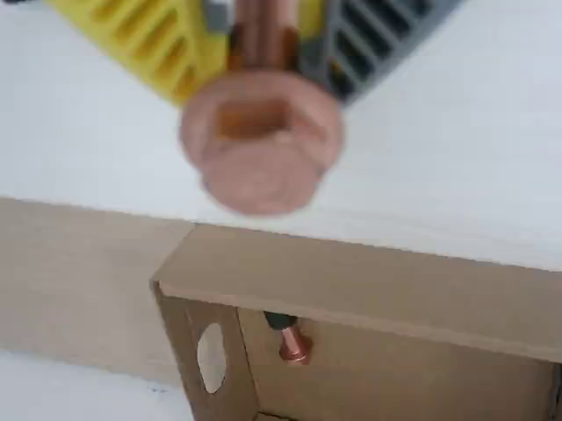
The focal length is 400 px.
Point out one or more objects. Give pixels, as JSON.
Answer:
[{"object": "copper bolt", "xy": [262, 140]}]

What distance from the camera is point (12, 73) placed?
7.91 inches

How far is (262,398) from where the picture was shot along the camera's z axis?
29.4cm

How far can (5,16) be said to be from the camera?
18.5cm

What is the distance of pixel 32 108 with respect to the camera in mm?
210

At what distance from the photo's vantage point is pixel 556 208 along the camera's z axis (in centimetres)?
17.8

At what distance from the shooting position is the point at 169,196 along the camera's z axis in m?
0.224

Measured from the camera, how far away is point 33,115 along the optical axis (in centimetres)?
21.2

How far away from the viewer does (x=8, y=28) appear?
0.188 m
